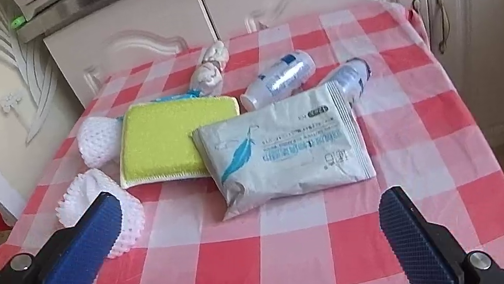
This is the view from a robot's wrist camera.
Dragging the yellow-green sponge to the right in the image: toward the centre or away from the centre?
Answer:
Toward the centre.
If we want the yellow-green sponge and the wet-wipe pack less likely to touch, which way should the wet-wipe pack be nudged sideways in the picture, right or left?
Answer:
Right.
